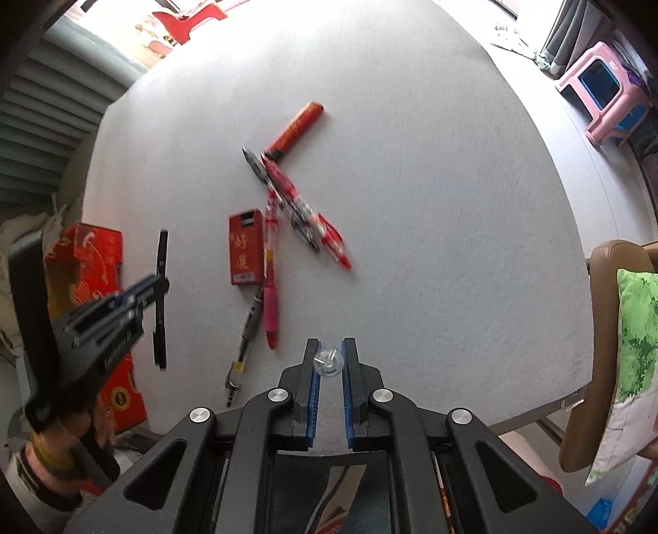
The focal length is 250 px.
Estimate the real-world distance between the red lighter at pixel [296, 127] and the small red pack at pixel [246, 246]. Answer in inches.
5.0in
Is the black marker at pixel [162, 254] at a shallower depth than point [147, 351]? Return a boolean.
true
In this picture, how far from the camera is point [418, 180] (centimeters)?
19.6cm
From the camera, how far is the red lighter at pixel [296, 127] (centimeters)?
21.3cm
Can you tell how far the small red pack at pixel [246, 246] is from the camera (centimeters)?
22.0cm
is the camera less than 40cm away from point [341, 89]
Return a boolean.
true
